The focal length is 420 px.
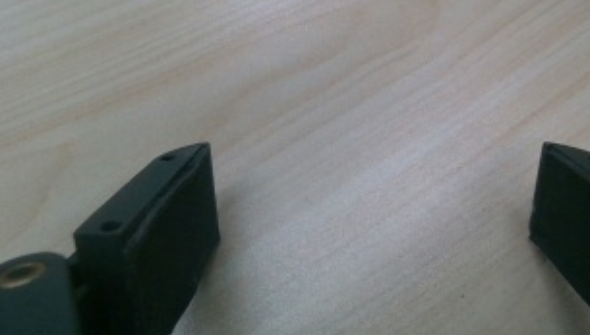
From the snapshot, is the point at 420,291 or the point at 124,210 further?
the point at 420,291

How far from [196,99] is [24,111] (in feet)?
0.165

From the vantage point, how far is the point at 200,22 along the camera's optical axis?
140 millimetres

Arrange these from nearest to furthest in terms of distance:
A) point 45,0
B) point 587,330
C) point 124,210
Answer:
point 124,210, point 587,330, point 45,0

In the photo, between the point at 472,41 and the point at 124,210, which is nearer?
the point at 124,210

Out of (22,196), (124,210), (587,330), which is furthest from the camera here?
(22,196)

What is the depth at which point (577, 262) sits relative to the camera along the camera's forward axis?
74mm

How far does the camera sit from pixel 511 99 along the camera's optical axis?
0.386ft

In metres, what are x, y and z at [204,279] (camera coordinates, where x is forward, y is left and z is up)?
(0.104, 0.021, -0.027)

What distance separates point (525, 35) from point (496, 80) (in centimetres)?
2.2

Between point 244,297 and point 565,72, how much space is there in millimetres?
113

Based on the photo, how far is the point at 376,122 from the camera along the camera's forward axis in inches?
4.65

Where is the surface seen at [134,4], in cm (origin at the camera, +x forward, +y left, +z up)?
(14.5, 5.4, 5.6)

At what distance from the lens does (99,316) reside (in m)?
0.065

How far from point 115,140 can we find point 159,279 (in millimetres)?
65

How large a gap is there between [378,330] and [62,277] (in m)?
0.065

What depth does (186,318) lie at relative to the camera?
0.330 ft

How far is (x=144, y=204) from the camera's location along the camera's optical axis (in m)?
0.069

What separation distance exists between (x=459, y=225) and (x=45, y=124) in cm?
11.9

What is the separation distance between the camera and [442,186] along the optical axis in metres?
0.108

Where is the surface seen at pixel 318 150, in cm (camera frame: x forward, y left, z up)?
(11.6, -0.7, 0.5)

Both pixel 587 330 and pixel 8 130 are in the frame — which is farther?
pixel 8 130

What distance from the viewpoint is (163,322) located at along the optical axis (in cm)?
7.2
